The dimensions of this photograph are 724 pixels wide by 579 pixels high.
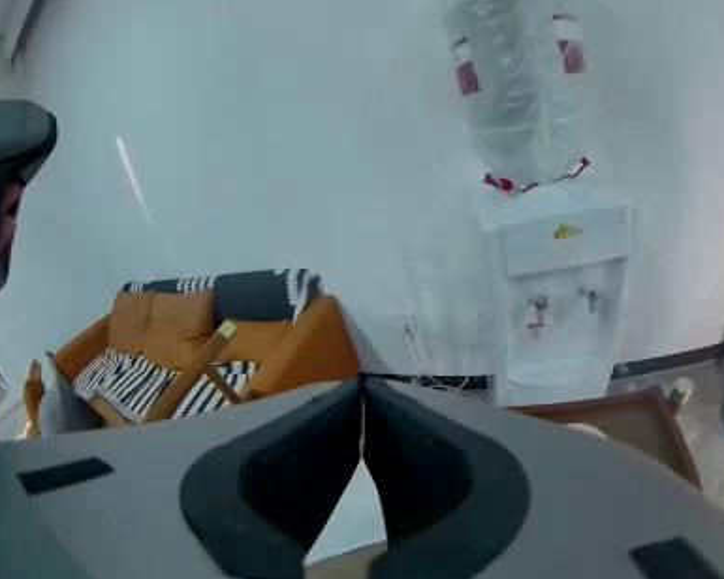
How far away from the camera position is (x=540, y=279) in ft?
1.593

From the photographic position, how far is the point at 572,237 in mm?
418

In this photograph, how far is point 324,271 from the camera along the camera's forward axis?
102.1 centimetres

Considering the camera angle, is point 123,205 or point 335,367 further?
point 123,205

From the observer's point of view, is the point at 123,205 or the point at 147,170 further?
the point at 123,205

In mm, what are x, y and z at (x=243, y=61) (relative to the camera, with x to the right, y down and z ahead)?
(-374, -692, 663)

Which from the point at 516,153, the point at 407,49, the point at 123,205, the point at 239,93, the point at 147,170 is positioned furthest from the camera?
the point at 123,205

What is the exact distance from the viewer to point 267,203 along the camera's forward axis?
93.2 centimetres

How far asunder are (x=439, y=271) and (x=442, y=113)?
465mm

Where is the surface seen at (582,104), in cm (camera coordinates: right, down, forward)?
(37.6, -29.7, 34.1)

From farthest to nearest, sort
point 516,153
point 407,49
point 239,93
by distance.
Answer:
point 239,93, point 407,49, point 516,153

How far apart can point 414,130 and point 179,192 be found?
1004 mm

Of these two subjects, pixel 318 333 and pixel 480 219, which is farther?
pixel 318 333

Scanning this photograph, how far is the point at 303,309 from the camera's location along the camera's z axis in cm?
101.6

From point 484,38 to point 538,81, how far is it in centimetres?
11.6

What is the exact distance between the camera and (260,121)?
2.505ft

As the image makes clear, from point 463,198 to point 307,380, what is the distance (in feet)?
2.346

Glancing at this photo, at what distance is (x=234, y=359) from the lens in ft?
3.447

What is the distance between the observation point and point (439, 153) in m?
0.668

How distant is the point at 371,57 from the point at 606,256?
701 mm

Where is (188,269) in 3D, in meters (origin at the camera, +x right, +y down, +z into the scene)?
(-0.865, -0.077, 1.294)

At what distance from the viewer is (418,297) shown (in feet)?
3.132

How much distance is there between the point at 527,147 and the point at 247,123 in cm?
81.7
